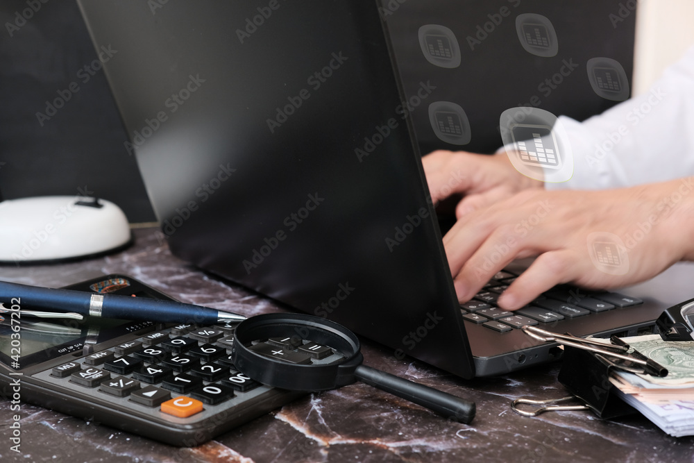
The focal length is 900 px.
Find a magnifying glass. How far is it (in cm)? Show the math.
Pixel: (323, 362)
Opposite edges: (236, 332), (473, 407)
Size in pixels = √((473 − 236)² + (407 − 332)²) = 249 px
Real size ≈ 15.0 cm
Depth = focal length × real size / size in pixels = 900 × 15.0 / 249 = 54.2 cm
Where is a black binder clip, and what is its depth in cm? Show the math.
Pixel: (592, 373)
Opposite edges: (514, 401), (665, 375)
Size in pixels = √((665 − 514)² + (401 − 375)²) = 153 px
Real size ≈ 8.9 cm
Depth = focal length × real size / size in pixels = 900 × 8.9 / 153 = 52.4 cm
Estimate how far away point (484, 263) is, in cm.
64.5
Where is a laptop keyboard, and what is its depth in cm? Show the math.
Pixel: (539, 307)
Opposite edges: (461, 308), (642, 301)
Size in pixels = √((642 − 461)² + (308 − 301)²) = 181 px
Real size ≈ 12.6 cm
Depth = focal length × real size / size in pixels = 900 × 12.6 / 181 = 62.7 cm
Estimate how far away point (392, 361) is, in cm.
60.1
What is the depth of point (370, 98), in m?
0.506
